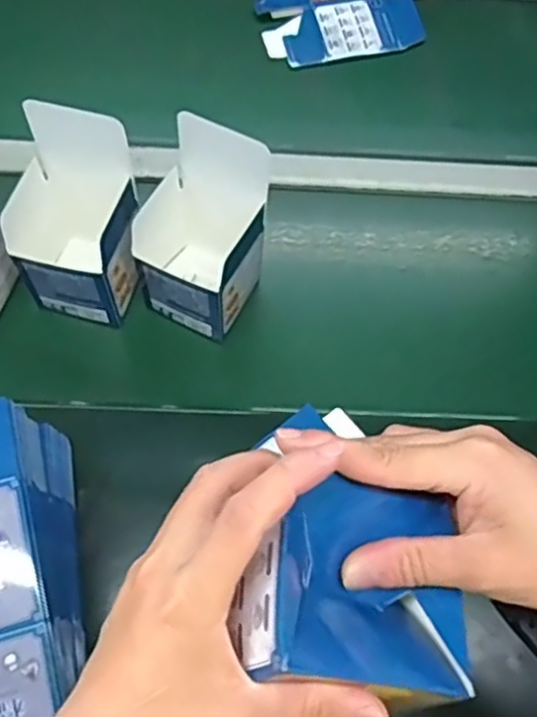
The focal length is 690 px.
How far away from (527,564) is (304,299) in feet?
1.446

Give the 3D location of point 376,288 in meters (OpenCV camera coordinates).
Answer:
(0.108, -0.070, 0.684)

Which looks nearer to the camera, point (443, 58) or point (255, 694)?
point (255, 694)

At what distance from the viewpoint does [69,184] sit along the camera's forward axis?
587 mm

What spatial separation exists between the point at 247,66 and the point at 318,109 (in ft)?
0.307

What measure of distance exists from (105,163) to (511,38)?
0.540 m

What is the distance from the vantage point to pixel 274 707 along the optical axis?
0.247 metres

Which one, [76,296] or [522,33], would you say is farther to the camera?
[522,33]

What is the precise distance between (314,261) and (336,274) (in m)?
0.025

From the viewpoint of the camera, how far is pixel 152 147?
0.732 meters

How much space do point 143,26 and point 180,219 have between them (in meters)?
0.264

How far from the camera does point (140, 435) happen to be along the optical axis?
1.973ft

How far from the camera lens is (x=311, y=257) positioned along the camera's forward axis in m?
0.681

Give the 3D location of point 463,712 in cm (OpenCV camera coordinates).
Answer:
(15.6, 28.3, 55.4)

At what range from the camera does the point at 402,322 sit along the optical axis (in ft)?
2.234

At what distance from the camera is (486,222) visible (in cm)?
71.1

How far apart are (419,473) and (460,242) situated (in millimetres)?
478

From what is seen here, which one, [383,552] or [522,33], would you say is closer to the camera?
[383,552]

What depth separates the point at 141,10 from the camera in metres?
0.768

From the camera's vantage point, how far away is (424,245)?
0.695m

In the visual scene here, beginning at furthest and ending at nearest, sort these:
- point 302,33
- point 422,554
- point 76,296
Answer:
1. point 302,33
2. point 76,296
3. point 422,554

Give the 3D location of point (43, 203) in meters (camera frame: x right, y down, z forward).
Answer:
(-0.197, -0.136, 0.603)

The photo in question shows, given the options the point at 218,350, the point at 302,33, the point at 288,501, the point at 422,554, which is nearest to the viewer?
the point at 288,501
